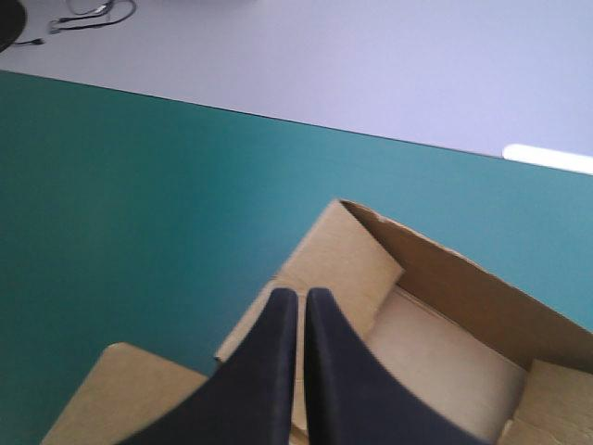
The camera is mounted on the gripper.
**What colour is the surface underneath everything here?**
Teal green

**Between the surface at (x=489, y=236) and the surface at (x=232, y=365), what's closest to the camera?**
surface at (x=232, y=365)

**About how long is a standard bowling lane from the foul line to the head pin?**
It is about 18 metres, or 60 feet, long.

**Tell me if the surface at (x=128, y=62) is farther away than the tray at pixel (x=435, y=324).**
yes

**Is the surface at (x=571, y=19) farther from the camera than the surface at (x=220, y=304), or is it the other way around?**
surface at (x=571, y=19)

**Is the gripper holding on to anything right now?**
It doesn't appear to be holding anything

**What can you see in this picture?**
There is an open cardboard box on a teal surface, dark gripper fingers in front, a thin dark cable and a pale area beyond.

**How far off is the surface at (x=28, y=117) from whoever took this picture in millimeters? Number only.**
655

